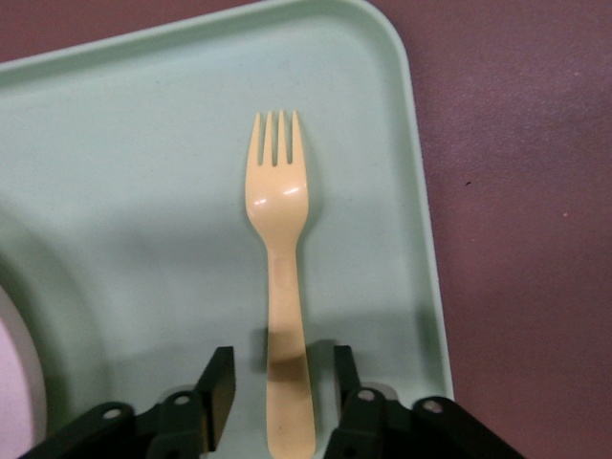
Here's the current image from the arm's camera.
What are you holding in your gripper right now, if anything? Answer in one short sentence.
I'm not holding anything in my gripper.
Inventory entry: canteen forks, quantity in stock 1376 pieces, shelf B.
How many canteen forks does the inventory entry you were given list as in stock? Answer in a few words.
1376 pieces
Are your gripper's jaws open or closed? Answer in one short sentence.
The gripper's jaws are open.
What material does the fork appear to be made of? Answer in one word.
Plastic
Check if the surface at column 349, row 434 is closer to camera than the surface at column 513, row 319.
Yes.
